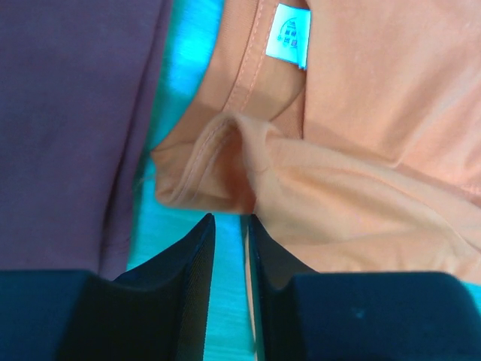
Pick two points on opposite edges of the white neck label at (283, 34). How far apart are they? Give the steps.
Actual span ≈ 2.2 cm
Opposite edges: (269, 31), (308, 40)
Apparent span = √((308 - 269)² + (40 - 31)²) = 40 px
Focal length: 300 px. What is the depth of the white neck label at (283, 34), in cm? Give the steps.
Distance = focal length · actual span / apparent span = 300 · 2.2 / 40 = 16.5 cm
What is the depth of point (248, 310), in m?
0.21
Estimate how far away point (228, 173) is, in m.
0.17
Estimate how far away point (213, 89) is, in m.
0.16
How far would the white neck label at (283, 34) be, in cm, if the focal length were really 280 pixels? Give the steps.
Distance = focal length · actual span / apparent span = 280 · 2.2 / 40 = 15.4 cm
